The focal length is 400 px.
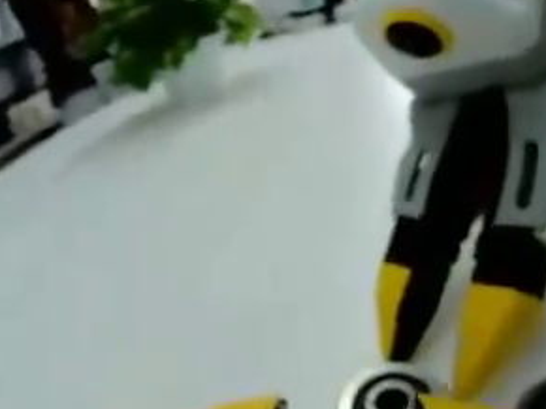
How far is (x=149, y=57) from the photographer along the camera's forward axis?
2.300 feet

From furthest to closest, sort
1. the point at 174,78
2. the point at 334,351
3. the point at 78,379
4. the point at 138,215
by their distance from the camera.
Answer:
the point at 174,78 > the point at 138,215 > the point at 78,379 > the point at 334,351

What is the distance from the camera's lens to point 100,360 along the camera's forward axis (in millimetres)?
215

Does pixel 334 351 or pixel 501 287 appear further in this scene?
pixel 334 351

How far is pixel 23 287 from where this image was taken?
32.0 centimetres

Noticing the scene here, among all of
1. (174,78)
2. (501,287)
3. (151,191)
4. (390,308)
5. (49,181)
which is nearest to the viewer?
(501,287)

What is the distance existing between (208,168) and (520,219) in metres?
0.361

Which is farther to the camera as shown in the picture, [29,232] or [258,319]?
[29,232]

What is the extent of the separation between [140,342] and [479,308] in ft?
0.616

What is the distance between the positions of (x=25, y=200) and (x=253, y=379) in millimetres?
559

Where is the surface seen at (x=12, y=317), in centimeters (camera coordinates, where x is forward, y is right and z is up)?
(28.0, -22.8, -9.2)

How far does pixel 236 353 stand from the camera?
0.650 ft

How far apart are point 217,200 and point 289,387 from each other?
217 mm

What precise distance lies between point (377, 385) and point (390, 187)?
19.4 cm

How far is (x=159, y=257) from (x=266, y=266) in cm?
9.7

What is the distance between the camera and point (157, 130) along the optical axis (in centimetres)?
66.9

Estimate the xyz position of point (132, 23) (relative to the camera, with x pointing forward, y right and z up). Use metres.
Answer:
(0.645, -0.265, 0.323)

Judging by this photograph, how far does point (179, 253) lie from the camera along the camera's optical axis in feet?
0.979

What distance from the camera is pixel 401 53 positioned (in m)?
0.142

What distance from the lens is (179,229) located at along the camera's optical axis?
0.334 m

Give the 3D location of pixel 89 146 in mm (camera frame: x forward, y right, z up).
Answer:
(749, -376, 117)

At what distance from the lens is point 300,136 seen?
0.455 meters

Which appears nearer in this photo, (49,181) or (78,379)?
(78,379)
